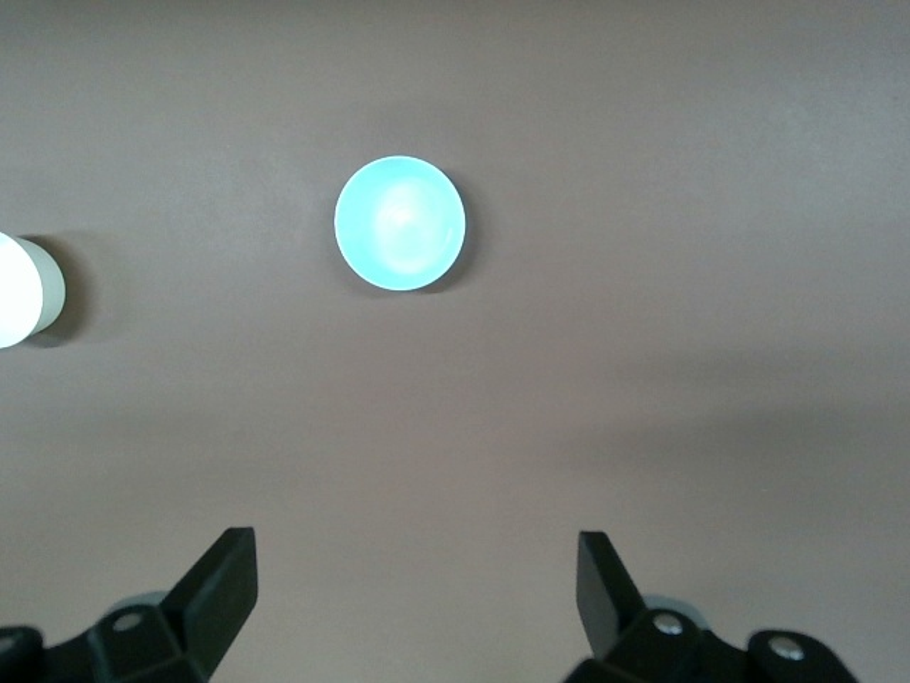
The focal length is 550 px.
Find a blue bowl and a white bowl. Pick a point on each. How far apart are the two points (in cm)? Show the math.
Blue bowl: pixel (400, 225), depth ≈ 53.9 cm
White bowl: pixel (22, 293), depth ≈ 54.0 cm
Difference in the image plane ≈ 38.1 cm
Depth difference = 54.0 - 53.9 = 0.1 cm
Total distance = sqrt(difference in the image plane^2 + depth difference^2) = sqrt(38.1^2 + 0.1^2) = 38.1 cm
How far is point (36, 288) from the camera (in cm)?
53.8
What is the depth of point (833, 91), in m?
0.493
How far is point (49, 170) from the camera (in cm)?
56.5
